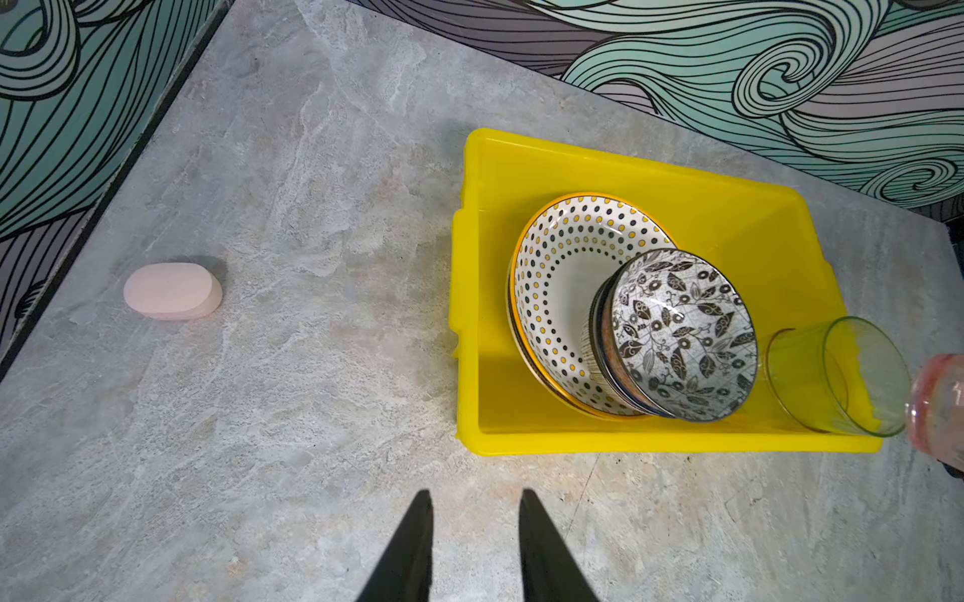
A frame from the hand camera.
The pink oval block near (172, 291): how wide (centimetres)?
Roughly 4.4 centimetres.

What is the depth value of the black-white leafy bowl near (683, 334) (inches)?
That's 11.1 inches.

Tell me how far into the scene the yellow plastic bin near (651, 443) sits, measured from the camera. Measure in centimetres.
The depth is 23.9 centimetres.

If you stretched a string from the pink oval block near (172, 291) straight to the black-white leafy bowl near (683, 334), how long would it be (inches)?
approx 16.3 inches

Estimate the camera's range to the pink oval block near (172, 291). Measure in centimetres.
Depth: 26.6 centimetres.

